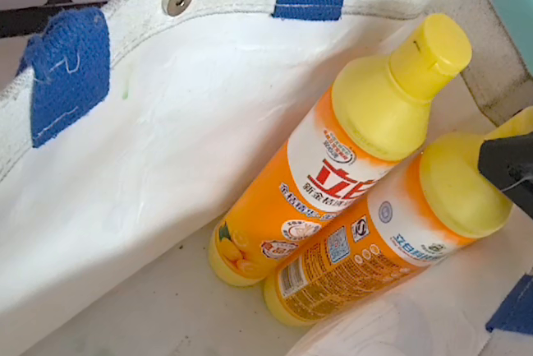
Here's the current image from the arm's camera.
Moving your eyes downward from the top of the picture, which do you hit first: the orange dish soap bottle @ x=430, y=209 or the tall orange plastic dish-soap bottle @ x=365, y=127?
the tall orange plastic dish-soap bottle
Reading the picture downward from its upper edge, which comes last, the orange dish soap bottle @ x=430, y=209 or the tall orange plastic dish-soap bottle @ x=365, y=127?
the orange dish soap bottle
In photo terms, if a rope tied to the tall orange plastic dish-soap bottle @ x=365, y=127 is pulled leftwards, does the tall orange plastic dish-soap bottle @ x=365, y=127 move toward the centre or away from the centre?
toward the centre
